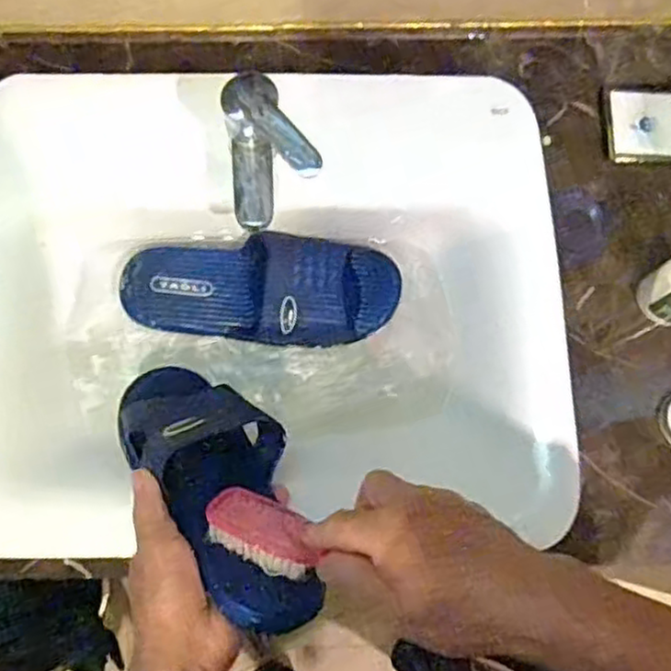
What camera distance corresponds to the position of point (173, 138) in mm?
685

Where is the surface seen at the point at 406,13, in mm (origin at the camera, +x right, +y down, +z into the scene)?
(71, -322, 698)

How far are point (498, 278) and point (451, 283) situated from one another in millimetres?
45

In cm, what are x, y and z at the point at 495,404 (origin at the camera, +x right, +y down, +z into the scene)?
(14.6, 6.3, 65.8)

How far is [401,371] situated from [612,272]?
26.2 centimetres

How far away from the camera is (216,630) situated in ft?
1.539

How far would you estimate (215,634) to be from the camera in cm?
46.8

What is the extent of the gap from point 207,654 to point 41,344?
13.70 inches

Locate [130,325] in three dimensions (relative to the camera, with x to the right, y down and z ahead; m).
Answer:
(-0.209, -0.010, 0.708)

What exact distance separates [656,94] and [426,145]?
11.51 inches

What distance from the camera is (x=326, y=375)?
27.90 inches

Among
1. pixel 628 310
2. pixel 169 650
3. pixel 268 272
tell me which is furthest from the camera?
pixel 628 310

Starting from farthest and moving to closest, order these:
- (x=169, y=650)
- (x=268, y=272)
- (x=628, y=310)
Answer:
(x=628, y=310) > (x=268, y=272) > (x=169, y=650)

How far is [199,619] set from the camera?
0.464 m

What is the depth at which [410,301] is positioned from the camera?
2.313 ft

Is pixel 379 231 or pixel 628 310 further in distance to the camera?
pixel 628 310

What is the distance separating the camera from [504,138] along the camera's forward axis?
2.253ft

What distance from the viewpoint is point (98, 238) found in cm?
68.8

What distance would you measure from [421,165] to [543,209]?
0.401 feet

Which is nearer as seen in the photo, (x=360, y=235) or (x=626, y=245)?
(x=360, y=235)

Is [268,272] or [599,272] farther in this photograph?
[599,272]

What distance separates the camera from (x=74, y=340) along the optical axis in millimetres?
679

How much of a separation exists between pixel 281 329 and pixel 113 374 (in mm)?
180
